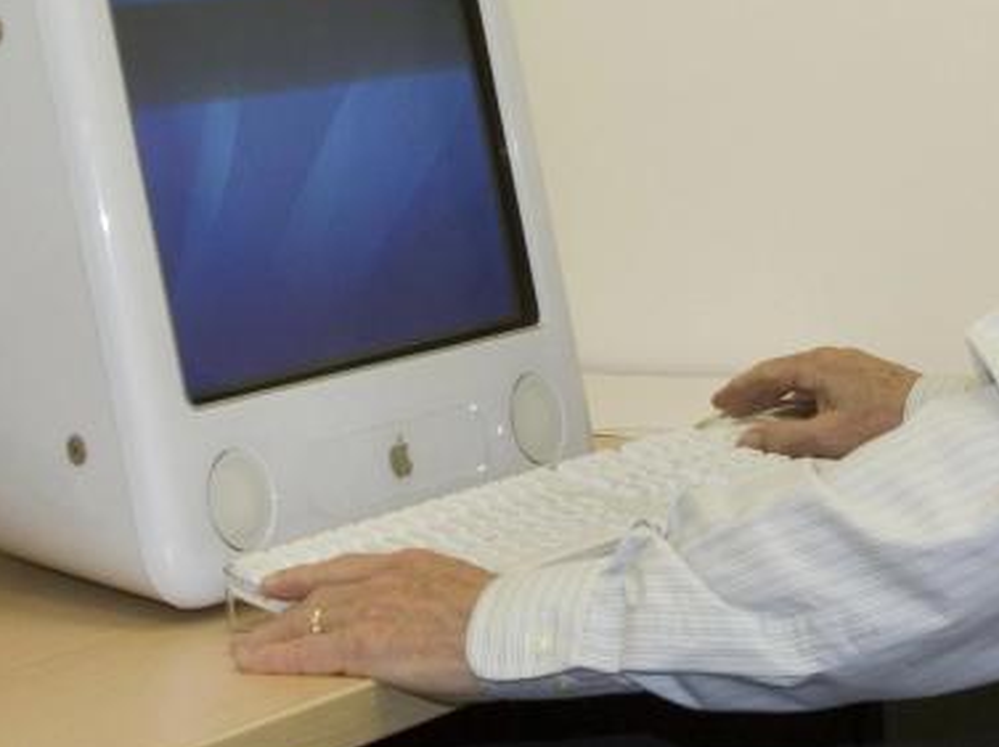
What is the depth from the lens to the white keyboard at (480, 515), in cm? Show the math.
Edges: (242, 604), (767, 455)
Actual size across the view ~ 36.4 cm
Size in the image = sqrt((767 - 242)**2 + (604 - 455)**2) = 546 px
Focal length ~ 2590 px
Depth = focal length * actual size / size in the image = 2590 * 36.4 / 546 = 172.7 cm
